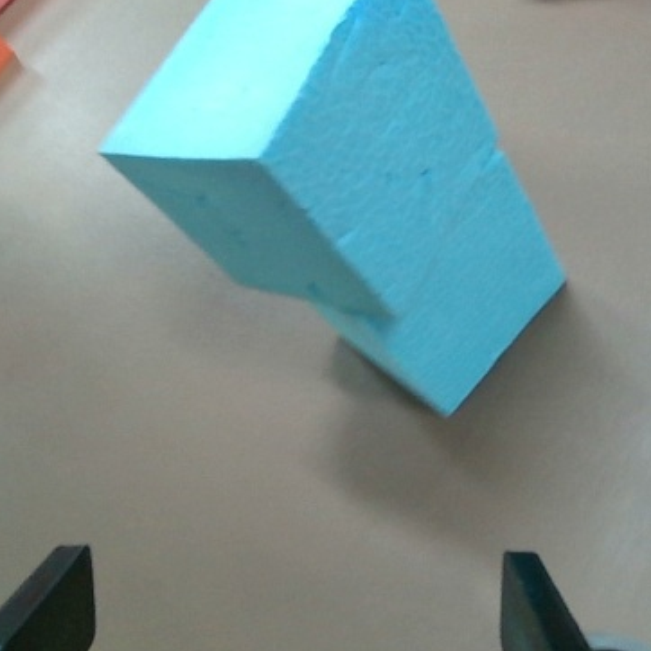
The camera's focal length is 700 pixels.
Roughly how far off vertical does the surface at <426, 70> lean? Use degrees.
0°
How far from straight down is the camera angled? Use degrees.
47°
